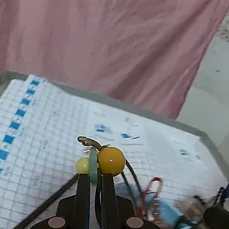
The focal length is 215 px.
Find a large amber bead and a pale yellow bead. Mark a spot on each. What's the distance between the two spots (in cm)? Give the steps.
Large amber bead: pixel (110, 161), depth ≈ 12.2 cm
Pale yellow bead: pixel (81, 165), depth ≈ 12.9 cm
Gap across the image ≈ 1.8 cm
Depth gap = 12.9 − 12.2 = 0.7 cm
Total distance = √(gap across the image² + depth gap²) = √(1.8² + 0.7²) = 1.9 cm
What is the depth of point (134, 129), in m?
0.319
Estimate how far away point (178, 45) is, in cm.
66.4
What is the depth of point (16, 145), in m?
0.206
